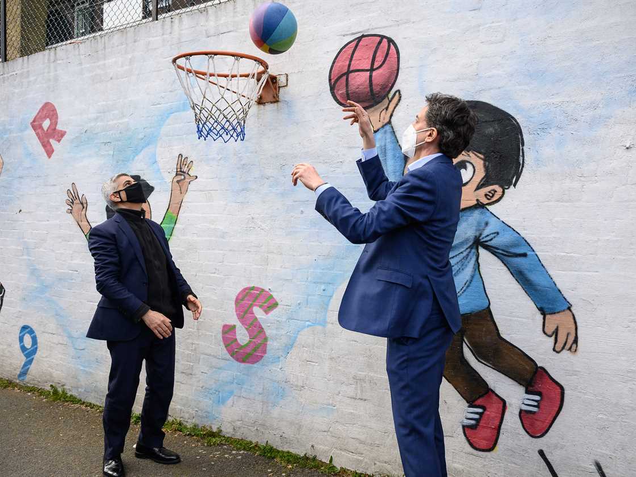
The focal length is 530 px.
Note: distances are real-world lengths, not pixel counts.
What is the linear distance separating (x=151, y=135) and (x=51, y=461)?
2573 millimetres

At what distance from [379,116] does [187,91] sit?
1.34m

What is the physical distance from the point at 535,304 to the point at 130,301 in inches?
93.7

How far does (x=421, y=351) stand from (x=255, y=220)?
1.86 m

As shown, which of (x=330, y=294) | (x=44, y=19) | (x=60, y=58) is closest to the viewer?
(x=330, y=294)

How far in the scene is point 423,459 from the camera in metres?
2.35

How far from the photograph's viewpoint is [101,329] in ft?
11.0

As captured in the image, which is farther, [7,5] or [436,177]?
[7,5]

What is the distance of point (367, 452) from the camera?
11.2ft

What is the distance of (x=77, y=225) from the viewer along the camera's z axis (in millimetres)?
4912

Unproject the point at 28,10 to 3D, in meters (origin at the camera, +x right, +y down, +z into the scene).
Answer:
(-3.41, -2.68, 6.20)

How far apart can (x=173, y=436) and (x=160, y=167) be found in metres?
2.15

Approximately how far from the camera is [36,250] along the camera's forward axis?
17.1ft

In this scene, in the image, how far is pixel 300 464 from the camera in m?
3.61

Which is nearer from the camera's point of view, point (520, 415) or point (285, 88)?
point (520, 415)

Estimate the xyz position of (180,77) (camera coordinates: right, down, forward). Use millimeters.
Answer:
(-938, -1095, 3606)

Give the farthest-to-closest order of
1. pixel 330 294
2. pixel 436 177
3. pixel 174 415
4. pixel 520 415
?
1. pixel 174 415
2. pixel 330 294
3. pixel 520 415
4. pixel 436 177

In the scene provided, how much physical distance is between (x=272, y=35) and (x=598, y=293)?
233 cm

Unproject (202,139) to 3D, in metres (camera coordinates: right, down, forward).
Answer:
(-0.90, -0.77, 4.15)

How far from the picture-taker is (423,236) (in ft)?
8.13

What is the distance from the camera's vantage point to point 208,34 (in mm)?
4181

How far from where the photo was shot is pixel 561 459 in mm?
2899

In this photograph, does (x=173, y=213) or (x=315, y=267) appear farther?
(x=173, y=213)
